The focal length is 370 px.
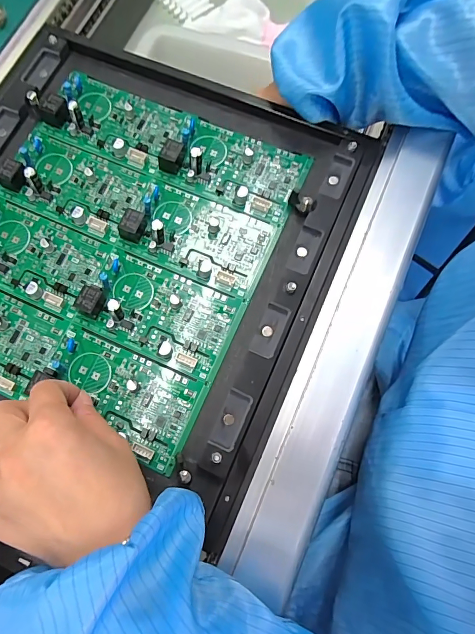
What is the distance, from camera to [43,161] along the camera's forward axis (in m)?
0.314

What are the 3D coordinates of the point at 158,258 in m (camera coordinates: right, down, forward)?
(-0.066, -0.043, 0.297)

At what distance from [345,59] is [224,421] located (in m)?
0.279

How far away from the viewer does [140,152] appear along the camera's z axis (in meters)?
0.323

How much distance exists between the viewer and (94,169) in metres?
0.317

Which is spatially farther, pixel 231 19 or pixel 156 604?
pixel 231 19

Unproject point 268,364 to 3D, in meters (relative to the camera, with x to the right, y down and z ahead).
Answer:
(0.019, 0.036, 0.269)

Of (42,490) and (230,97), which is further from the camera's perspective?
(230,97)

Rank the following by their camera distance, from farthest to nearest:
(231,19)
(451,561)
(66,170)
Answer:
(231,19) → (66,170) → (451,561)

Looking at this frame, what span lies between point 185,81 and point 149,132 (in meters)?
0.057

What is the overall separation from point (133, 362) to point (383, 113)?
277 mm

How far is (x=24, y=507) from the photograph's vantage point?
15.5 cm

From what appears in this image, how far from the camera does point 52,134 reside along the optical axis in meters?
0.323

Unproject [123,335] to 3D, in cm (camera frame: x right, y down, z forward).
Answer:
(-8.8, 1.6, 27.1)

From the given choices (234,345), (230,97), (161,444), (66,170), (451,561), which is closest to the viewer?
(451,561)

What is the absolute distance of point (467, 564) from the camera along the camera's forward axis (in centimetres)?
18.6

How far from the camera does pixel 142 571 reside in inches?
6.01

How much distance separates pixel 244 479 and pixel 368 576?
4.21 inches

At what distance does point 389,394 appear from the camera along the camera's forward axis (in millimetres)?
301

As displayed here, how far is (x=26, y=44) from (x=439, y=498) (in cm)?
47.8

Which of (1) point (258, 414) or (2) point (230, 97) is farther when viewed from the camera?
(2) point (230, 97)

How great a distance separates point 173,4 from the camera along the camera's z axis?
1.751 feet

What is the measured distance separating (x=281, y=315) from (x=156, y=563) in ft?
0.610
